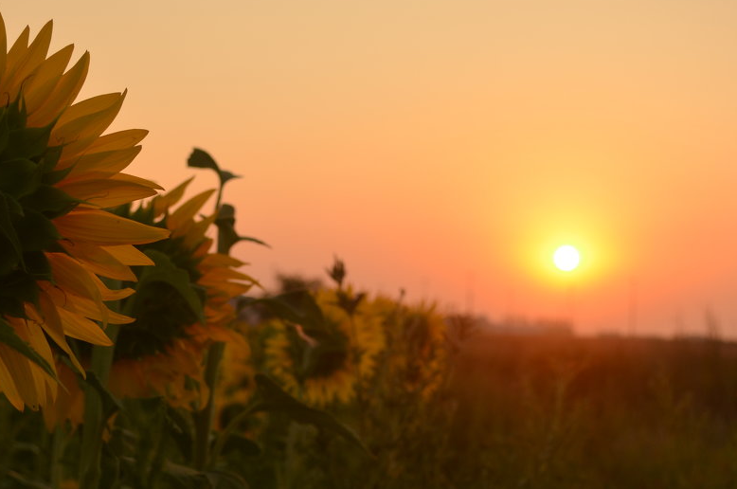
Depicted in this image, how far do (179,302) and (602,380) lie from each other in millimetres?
15230

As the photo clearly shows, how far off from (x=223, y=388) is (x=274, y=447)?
827 millimetres

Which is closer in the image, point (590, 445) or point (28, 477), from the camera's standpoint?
point (28, 477)

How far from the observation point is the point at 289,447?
2.77m

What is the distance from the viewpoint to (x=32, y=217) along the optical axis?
92cm

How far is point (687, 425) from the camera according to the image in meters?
5.24

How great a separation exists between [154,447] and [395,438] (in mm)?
1011

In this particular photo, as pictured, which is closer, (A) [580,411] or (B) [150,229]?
(B) [150,229]

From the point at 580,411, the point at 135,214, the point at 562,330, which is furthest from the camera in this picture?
the point at 562,330

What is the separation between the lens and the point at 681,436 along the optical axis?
4859 millimetres

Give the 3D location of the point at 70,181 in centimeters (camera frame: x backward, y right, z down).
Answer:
(-100, -34, -7)

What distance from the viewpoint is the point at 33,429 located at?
3.59 meters

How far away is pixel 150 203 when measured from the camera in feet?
5.56

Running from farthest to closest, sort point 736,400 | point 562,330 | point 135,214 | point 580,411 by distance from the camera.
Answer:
point 562,330
point 736,400
point 580,411
point 135,214

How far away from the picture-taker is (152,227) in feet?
3.31

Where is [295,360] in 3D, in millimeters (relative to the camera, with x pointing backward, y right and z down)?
(-3142, -261, 412)

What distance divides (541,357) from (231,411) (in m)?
15.4

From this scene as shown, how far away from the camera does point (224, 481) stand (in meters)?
1.61

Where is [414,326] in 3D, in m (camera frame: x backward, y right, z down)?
(-2.70, 0.14, 0.25)

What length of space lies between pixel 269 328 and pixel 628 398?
11053 mm

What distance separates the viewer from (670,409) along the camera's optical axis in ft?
14.7

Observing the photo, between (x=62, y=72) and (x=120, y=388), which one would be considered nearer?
(x=62, y=72)

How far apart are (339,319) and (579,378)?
1235 centimetres
